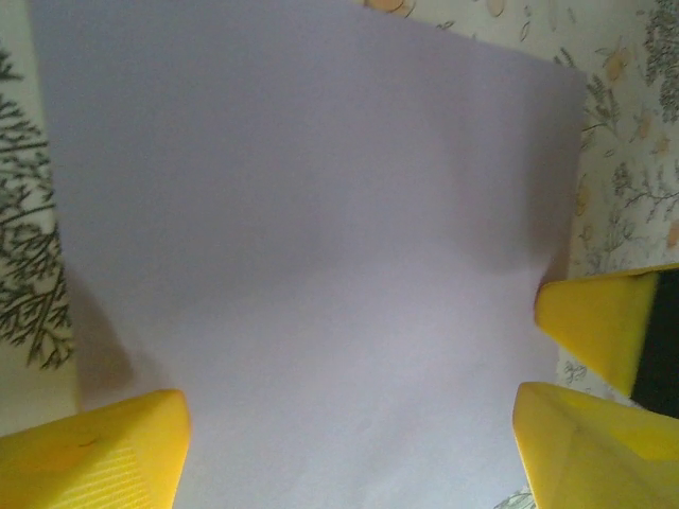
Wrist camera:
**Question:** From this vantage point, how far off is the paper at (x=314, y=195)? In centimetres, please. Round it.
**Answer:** 11cm

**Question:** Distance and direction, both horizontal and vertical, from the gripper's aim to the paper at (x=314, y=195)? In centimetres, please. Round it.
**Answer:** 1cm left, then 4cm up

